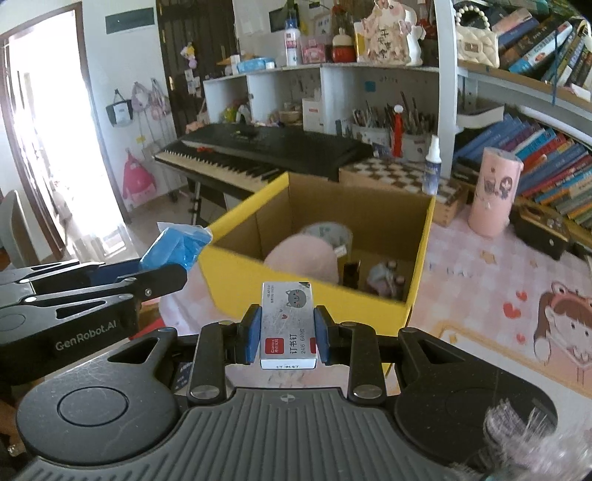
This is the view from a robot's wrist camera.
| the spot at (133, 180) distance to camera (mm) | 2139 |
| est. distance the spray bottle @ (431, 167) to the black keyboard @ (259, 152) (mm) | 515 |
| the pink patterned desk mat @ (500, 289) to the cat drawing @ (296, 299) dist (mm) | 382 |
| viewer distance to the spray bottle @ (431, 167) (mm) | 458 |
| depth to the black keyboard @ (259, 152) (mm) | 804 |
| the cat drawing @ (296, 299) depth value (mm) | 134 |
